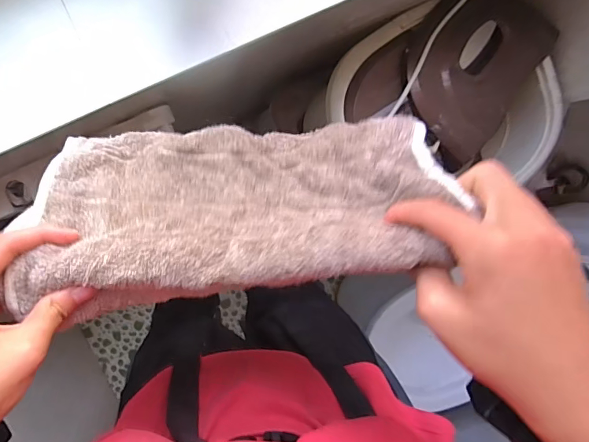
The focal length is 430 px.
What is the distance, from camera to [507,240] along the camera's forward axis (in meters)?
0.248

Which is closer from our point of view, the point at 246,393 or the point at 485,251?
the point at 485,251

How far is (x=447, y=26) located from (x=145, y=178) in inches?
23.67

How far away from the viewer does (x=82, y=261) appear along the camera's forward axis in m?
0.262

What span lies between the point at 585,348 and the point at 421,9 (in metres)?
0.661

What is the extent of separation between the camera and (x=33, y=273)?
0.261 m

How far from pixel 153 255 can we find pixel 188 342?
0.959ft

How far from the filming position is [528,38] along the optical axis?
80.6cm

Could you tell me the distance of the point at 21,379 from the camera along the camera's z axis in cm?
23.4

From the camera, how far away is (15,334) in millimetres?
240

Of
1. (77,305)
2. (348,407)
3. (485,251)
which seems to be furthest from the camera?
(348,407)

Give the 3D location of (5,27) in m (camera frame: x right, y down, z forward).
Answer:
(-0.313, -0.211, 0.418)

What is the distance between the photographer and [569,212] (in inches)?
49.55

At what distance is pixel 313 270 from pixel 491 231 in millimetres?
99

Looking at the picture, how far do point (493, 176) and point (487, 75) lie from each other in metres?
0.530

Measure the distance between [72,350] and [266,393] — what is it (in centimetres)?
103.6

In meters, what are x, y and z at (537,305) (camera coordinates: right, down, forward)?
(0.122, 0.044, 0.249)

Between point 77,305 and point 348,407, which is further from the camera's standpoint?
point 348,407

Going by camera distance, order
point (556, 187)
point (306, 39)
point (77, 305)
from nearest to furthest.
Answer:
1. point (77, 305)
2. point (306, 39)
3. point (556, 187)

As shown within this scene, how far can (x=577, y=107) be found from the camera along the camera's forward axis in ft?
4.077

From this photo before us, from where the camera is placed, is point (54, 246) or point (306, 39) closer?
point (54, 246)

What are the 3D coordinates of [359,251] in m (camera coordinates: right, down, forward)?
(0.038, 0.019, 0.278)

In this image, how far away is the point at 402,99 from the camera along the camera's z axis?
694 mm
